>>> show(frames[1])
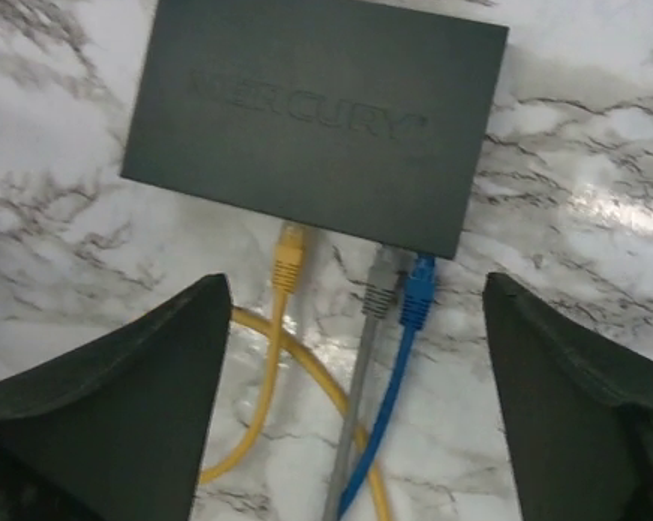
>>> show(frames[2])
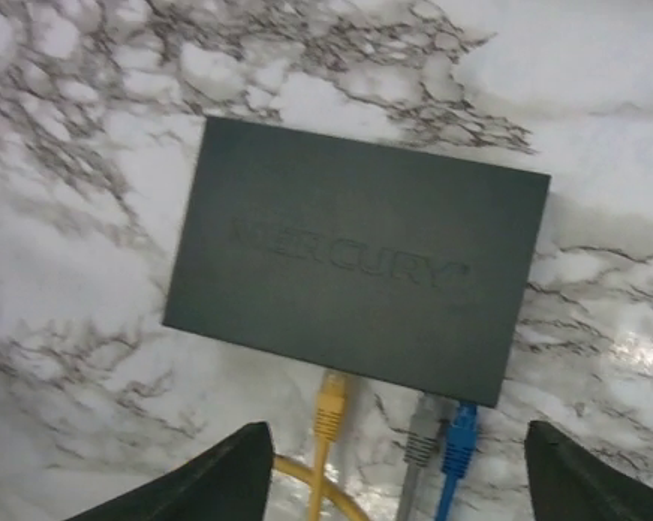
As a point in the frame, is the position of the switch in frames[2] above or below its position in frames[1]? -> Below.
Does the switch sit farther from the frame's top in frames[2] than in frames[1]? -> Yes.
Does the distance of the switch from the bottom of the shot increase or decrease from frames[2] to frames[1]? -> Increase.
